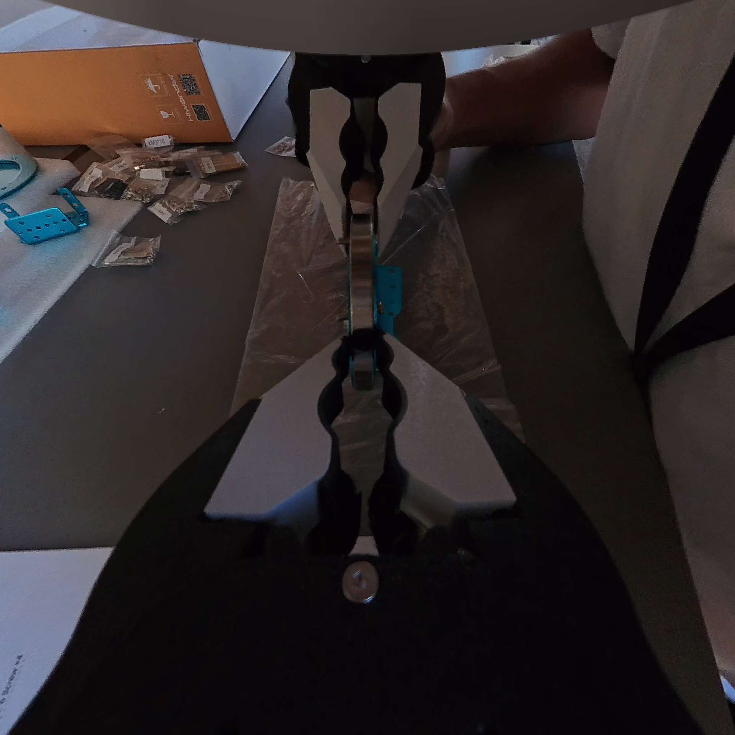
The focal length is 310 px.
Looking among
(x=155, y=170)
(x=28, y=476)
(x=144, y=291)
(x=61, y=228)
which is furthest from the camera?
(x=155, y=170)

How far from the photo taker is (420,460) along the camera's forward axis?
0.07 m

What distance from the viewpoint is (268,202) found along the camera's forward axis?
0.31 m

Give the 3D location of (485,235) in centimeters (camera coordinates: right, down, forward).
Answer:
(10.6, -11.9, 27.6)

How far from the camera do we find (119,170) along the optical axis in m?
0.34

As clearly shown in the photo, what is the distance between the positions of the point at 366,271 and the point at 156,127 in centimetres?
42.0

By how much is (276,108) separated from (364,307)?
46.5cm

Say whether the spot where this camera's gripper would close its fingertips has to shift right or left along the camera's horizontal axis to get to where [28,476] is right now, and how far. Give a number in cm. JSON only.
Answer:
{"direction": "left", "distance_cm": 20.0}

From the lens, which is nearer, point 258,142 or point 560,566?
point 560,566

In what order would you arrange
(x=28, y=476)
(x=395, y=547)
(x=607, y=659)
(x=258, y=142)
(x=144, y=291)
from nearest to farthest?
(x=607, y=659)
(x=395, y=547)
(x=28, y=476)
(x=144, y=291)
(x=258, y=142)

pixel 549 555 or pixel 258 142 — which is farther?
pixel 258 142

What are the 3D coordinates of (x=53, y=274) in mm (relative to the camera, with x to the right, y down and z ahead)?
(-270, -80, 265)

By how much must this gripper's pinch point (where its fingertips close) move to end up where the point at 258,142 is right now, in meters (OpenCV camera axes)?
(-0.134, -0.262, 0.227)

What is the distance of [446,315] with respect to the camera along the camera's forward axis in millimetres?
232

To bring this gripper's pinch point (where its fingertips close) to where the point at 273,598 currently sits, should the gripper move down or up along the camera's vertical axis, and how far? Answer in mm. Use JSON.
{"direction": "down", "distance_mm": 50}

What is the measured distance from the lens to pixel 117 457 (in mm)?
185

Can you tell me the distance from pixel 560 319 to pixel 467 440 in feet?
0.64

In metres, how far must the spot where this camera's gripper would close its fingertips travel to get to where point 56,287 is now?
0.28

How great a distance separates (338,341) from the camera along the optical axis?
126mm

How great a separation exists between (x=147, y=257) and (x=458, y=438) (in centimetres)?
31.1

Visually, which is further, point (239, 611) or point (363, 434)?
point (363, 434)

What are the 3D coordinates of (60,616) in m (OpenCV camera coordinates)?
(-0.146, 0.118, 0.147)

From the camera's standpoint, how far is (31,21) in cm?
40.3

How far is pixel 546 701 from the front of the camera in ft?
0.13

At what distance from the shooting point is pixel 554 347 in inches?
8.43

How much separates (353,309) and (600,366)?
0.588ft

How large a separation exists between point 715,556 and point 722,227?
153 mm
